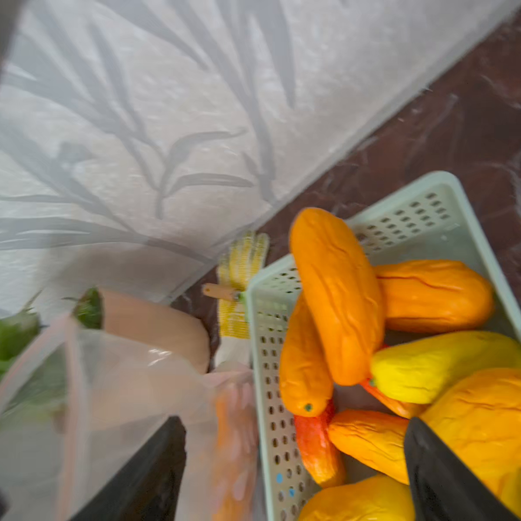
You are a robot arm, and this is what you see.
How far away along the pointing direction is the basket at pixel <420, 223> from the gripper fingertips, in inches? 8.9
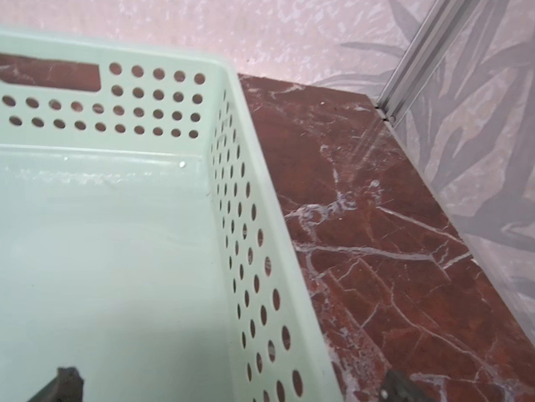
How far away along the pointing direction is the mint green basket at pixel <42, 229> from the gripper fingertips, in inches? 4.1
